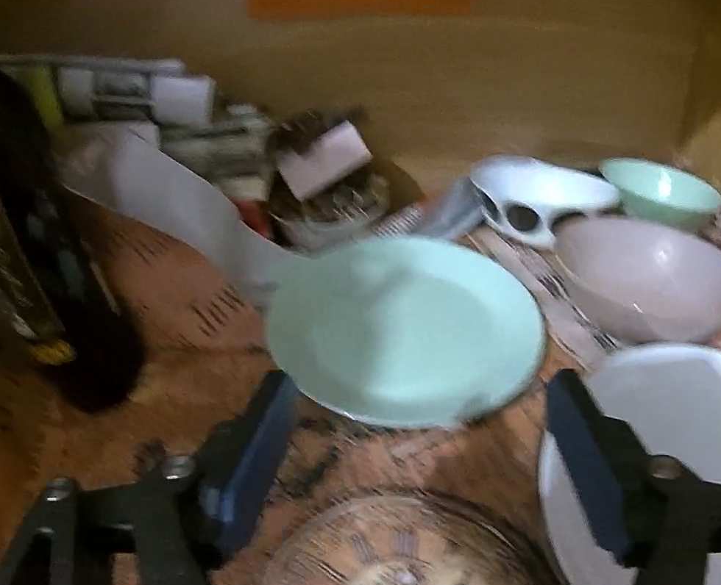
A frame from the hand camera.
[request] Which is the more faraway one, the spot at pixel (322, 99) or the spot at pixel (219, 318)?
[reply] The spot at pixel (322, 99) lies farther out.
[request] Between the spot at pixel (343, 30) and the spot at pixel (155, 348), which is at greater depth?
[reply] The spot at pixel (343, 30) is deeper.
[request] Relative to the camera, is the spot at pixel (321, 268) nearer than the spot at pixel (541, 355)?
[reply] No
[request] How far does the spot at pixel (219, 318) sit from the spot at pixel (343, 30), in inches?
[reply] I'd say 10.3 inches.
[request] distance from camera to the spot at pixel (134, 354), in inches?
[reply] About 10.8 inches.
